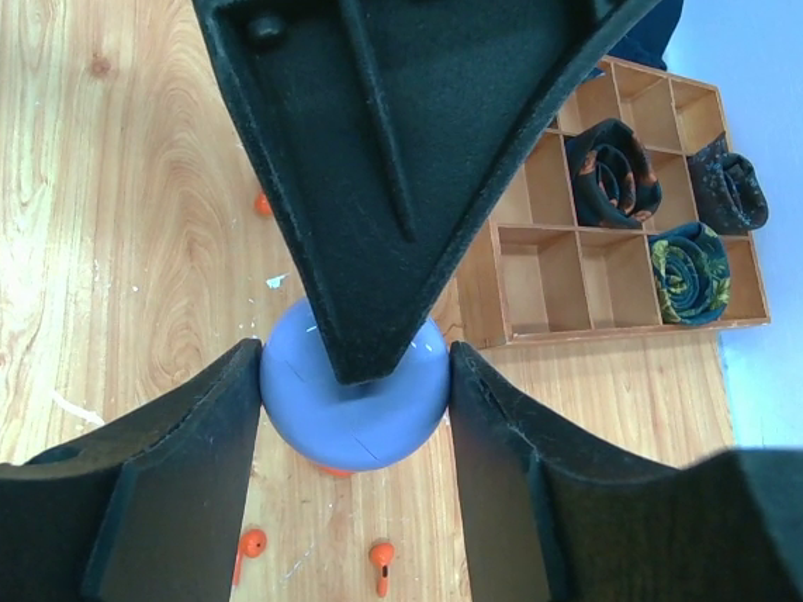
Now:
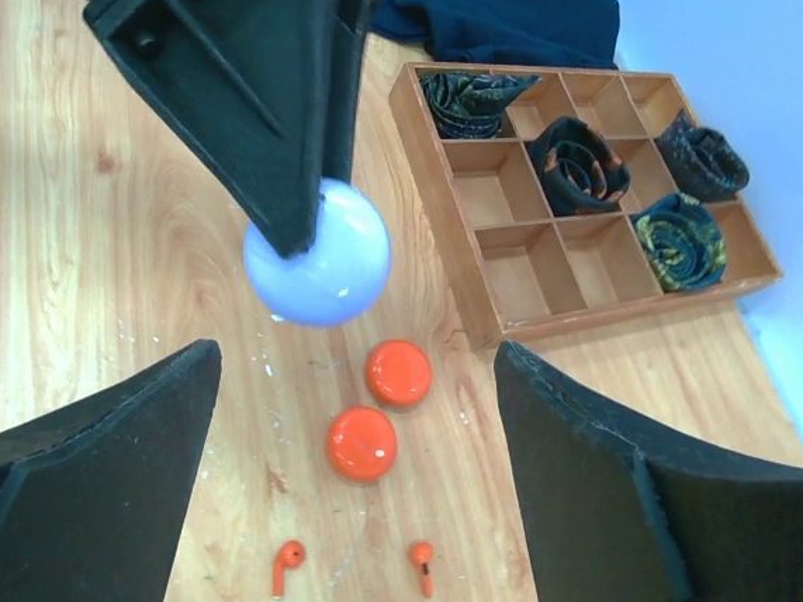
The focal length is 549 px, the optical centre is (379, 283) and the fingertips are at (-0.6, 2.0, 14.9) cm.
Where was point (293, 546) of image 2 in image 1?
[256, 535]
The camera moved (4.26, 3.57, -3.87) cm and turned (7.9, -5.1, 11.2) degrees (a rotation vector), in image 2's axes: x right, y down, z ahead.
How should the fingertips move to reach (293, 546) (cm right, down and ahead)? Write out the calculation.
Match in image 1: (256, 535)
Lens distortion: small
Without the rotation = (256, 535) rotated by (-7.9, 5.1, -11.2) degrees = (361, 645)
Disparity in y = 645 − 546 = 99 px
Pixels from centre = 645 − 283 = 362 px
Depth = (focal length × move down − pixels from centre × move ahead) / disparity = (549 × 3.57 − 362 × (-3.87)) / 99 = (1959.93 − (-1400.94)) / 99 = 3360.87 / 99 = 33.9 cm
Right of the camera ≈ -5.4 cm
Down from the camera ≈ 16.4 cm
From the fingertips = (right, down, depth) − fingertips = (-5.4, 16.4, 33.9) − (-0.6, 2.0, 14.9) = (-4.8, 14.4, 19.0) cm
If I closed now, would that point be between the fingertips? no
